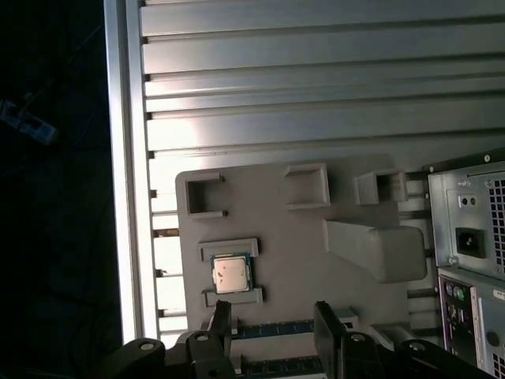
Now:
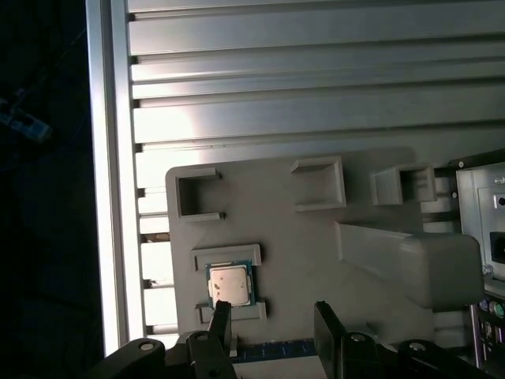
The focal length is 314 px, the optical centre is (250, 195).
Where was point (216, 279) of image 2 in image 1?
[219, 268]
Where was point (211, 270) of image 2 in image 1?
[215, 260]
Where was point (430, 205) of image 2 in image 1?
[406, 205]
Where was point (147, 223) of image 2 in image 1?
[159, 220]
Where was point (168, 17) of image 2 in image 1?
[177, 40]
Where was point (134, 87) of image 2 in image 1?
[147, 101]
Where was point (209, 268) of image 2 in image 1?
[213, 258]
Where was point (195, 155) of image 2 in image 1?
[200, 161]
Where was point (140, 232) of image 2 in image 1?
[152, 228]
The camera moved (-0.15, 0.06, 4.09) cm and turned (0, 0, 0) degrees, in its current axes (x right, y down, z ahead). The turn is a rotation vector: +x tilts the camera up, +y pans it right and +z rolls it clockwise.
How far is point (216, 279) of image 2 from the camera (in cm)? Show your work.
In image 1: (219, 268)
Lens distortion: small
Corrected for the turn = (219, 268) rotated by (0, 0, 0) degrees = (219, 268)
Parallax in y = 268 - 279 = -11 px
Pixels from centre = 268 - 195 = 73 px
Depth = (focal length * move down - pixels from centre * move ahead) / parallax = (314 * 0.06 - 73 * 4.09) / (-11) = (18.84 - 298.57) / (-11) = -279.73 / (-11) = 25.4 cm
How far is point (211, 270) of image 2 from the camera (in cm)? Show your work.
In image 1: (215, 260)
Lens distortion: small
Corrected for the turn = (215, 260) rotated by (0, 0, 0) degrees = (215, 260)
Parallax in y = 260 - 270 = -10 px
Pixels from centre = 260 - 195 = 65 px
Depth = (focal length * move down - pixels from centre * move ahead) / parallax = (314 * 0.06 - 65 * 4.09) / (-10) = (18.84 - 265.85) / (-10) = -247.01 / (-10) = 24.7 cm
